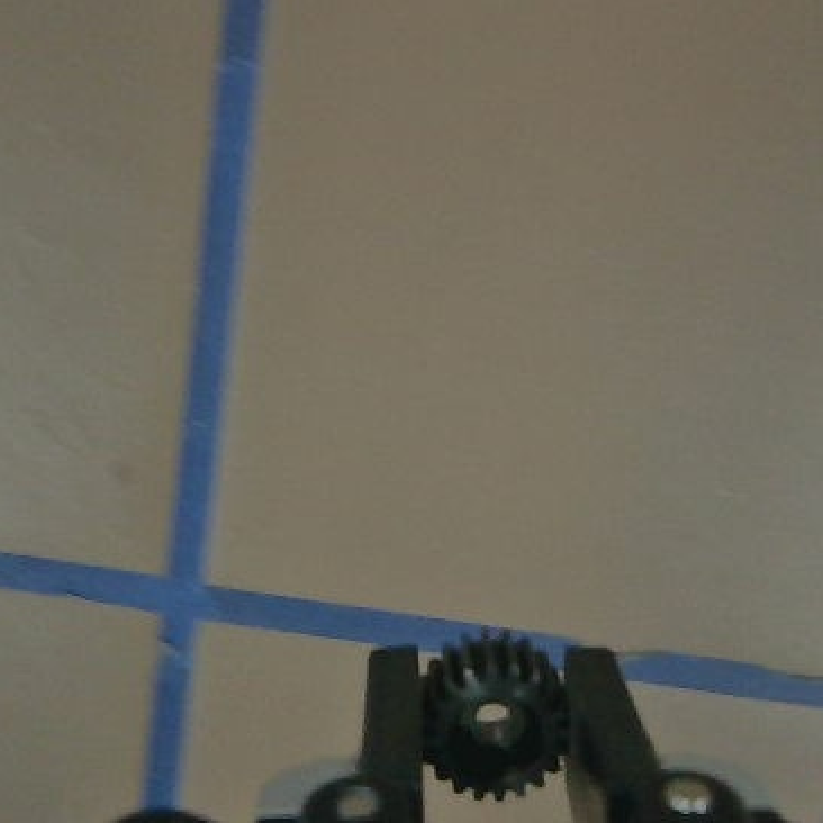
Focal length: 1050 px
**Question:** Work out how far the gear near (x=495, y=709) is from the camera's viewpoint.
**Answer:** 14 centimeters

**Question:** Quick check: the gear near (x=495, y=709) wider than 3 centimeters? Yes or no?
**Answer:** no

